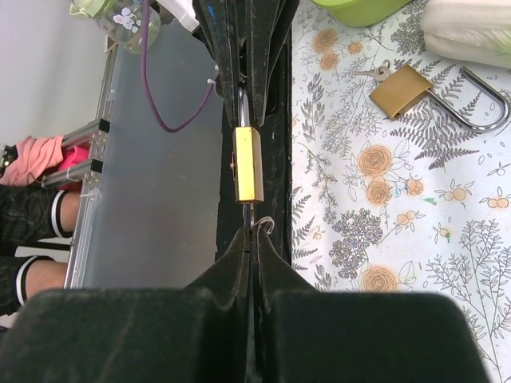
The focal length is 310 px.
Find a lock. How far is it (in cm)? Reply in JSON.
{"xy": [405, 88], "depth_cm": 36.7}
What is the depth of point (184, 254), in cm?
52.8
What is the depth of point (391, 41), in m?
0.410
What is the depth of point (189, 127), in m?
0.605
